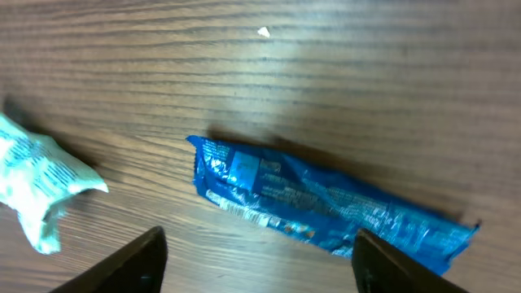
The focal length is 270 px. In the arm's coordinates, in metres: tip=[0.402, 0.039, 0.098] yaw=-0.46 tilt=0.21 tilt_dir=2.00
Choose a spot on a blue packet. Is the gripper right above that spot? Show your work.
Blue packet: at (297, 198)
Where the gripper would land: (279, 162)
Gap right in the picture ≈ 0.013 m
Gap up in the picture ≈ -0.022 m
Picture right, in the arm's axes = (cos(yaw), sin(yaw)) = (cos(-0.46), sin(-0.46)) = (0.896, -0.444)
Picture up, in the arm's axes = (-sin(yaw), cos(yaw)) = (0.444, 0.896)
Move = gap right × picture right + gap up × picture up = 0.013 × (0.896, -0.444) + (-0.022) × (0.444, 0.896) = (0.002, -0.025) m
Goal = tip + move = (0.402, 0.039) + (0.002, -0.025) = (0.404, 0.014) m
Distance to move = √(0.002² + (-0.025)²) = 0.025 m
Lined up (within 0.02 m)? 0.025 ≥ 0.02, so no
